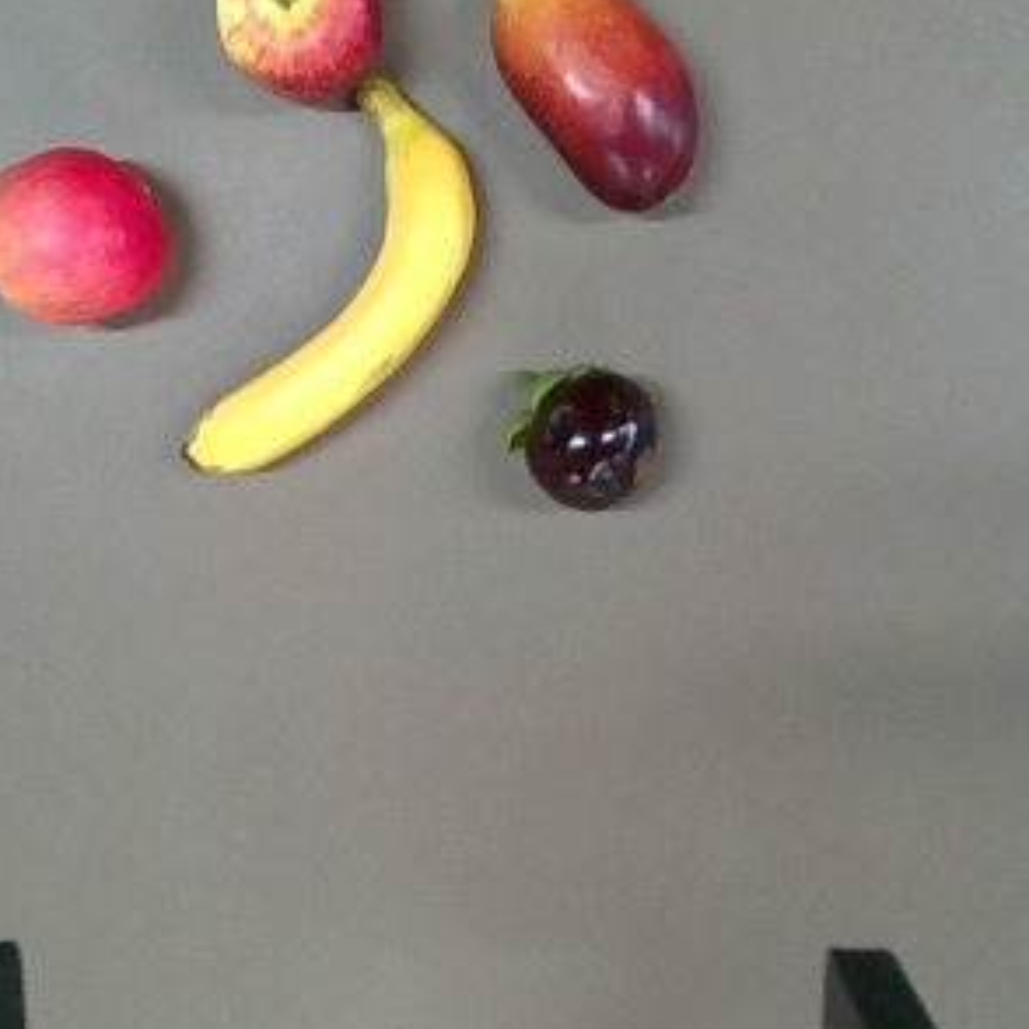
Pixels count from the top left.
(1) Please work out how wide the small dark round fruit at column 589, row 435 is. Report lengths in centimeters. No need to be exact. Number only.
Solution: 6
(2) I'd like the distance from the camera to the red-and-yellow mango. Report lengths in centimeters. No need to be exact. Number only.
Solution: 55
(3) How far is the plainer pinkish-red fruit at column 71, row 236 from the small red apple at column 299, row 8 in centimeters? No need to be exact. Number only.
Solution: 13
